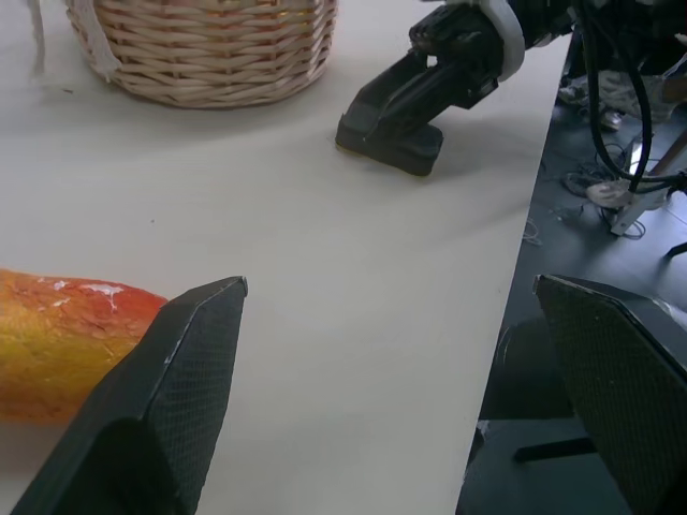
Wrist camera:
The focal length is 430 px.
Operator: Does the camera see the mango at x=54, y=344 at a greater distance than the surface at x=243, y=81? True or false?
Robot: false
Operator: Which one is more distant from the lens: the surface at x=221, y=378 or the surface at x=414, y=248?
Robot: My answer is the surface at x=414, y=248.
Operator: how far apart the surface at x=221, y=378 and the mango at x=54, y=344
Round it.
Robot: Somewhere around 8 cm.
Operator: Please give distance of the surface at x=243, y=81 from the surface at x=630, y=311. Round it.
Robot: Close to 27 cm.
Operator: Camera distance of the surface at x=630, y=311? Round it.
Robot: About 7 cm.
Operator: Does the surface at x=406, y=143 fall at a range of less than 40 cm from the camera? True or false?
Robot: true
